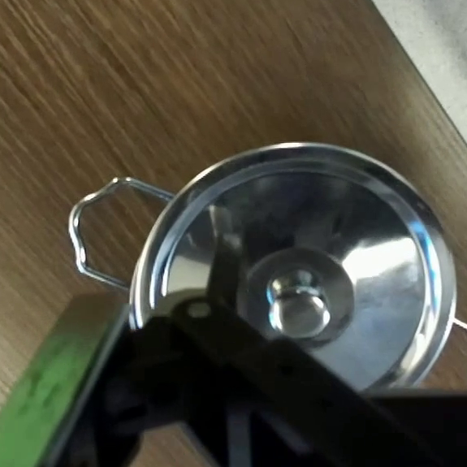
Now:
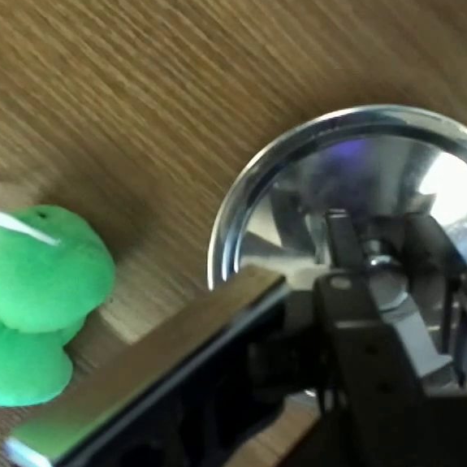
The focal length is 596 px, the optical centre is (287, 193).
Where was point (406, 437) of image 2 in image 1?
on the gripper
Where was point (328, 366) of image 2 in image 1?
on the gripper
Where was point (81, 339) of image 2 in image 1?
out of view
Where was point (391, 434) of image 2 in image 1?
on the gripper
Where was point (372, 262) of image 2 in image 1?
on the gripper
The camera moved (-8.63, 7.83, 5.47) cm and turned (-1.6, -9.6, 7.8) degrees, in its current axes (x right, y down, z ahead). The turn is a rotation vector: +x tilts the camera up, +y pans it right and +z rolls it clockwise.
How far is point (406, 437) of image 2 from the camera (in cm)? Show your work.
Same point in image 1: it moves with the camera, so can't triangulate
Estimated depth ≈ 8.1 cm
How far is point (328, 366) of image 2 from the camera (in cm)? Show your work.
Same point in image 1: it moves with the camera, so can't triangulate
Estimated depth ≈ 10.7 cm
